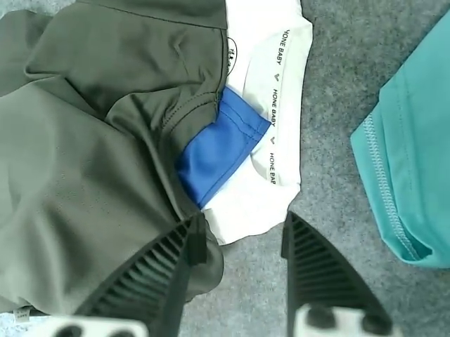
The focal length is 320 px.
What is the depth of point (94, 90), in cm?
25.5
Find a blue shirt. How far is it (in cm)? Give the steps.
Pixel: (217, 147)
Opposite edges: (186, 188), (248, 105)
Apparent size = sqrt((248 - 186)**2 + (188 - 105)**2) = 104 px
Real size ~ 8.0 cm
Depth = focal length * real size / apparent size = 320 * 8.0 / 104 = 24.6 cm
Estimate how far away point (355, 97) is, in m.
0.240
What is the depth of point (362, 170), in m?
0.242
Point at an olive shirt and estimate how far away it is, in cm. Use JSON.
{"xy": [77, 161], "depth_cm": 20.4}
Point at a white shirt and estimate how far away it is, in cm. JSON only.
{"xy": [274, 105], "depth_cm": 24.3}
